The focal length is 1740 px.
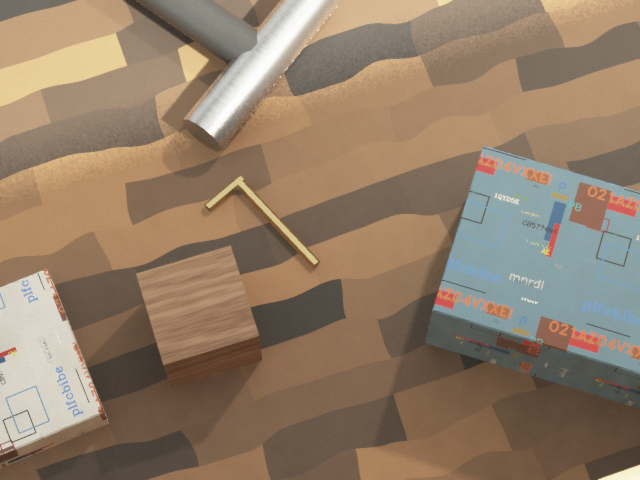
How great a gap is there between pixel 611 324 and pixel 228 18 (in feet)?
0.890

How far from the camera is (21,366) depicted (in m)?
0.893

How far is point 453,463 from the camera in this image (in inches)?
35.64

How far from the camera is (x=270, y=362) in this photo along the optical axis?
3.024ft

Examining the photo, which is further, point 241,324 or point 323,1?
point 323,1

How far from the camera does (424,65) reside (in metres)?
0.975

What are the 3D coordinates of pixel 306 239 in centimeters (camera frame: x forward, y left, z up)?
(94.3, 0.7, 0.0)

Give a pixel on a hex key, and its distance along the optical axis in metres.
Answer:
(266,213), 0.942 metres

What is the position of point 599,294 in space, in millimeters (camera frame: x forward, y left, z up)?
(868, -139, -27)

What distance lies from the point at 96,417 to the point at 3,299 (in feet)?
0.261

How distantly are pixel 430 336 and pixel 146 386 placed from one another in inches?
5.98

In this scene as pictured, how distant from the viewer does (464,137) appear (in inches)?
37.85

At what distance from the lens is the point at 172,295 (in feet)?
2.889

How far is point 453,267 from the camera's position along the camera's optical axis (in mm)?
872

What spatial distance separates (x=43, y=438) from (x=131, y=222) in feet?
0.434

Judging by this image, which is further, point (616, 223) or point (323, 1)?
point (323, 1)

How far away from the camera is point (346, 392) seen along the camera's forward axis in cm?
91.7
